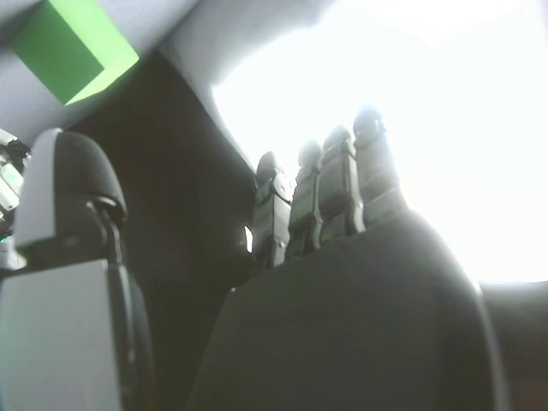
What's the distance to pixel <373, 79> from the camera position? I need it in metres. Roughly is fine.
Around 0.44 m.
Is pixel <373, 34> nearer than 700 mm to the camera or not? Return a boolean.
true
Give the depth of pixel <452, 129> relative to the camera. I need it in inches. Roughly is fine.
It's 17 in away.
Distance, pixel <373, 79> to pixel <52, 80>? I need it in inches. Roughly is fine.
16 in or so.
